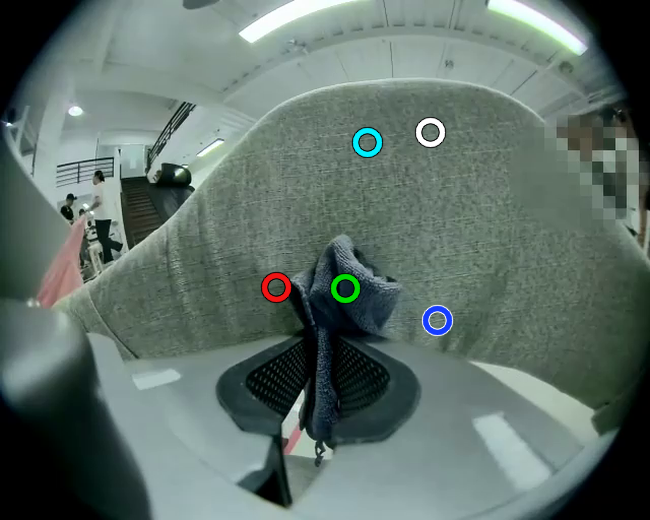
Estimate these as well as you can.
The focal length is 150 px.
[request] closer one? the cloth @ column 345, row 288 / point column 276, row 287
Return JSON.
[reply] {"result": "cloth @ column 345, row 288"}
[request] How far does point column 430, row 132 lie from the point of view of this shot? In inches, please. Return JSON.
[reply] {"result_in": 3.3}
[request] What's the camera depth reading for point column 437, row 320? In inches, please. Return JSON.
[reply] {"result_in": 3.8}
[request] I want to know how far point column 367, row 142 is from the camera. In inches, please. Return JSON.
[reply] {"result_in": 3.9}
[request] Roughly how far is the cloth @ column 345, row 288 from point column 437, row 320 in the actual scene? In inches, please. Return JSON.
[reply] {"result_in": 3.1}
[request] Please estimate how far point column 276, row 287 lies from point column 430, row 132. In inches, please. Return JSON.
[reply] {"result_in": 6.8}
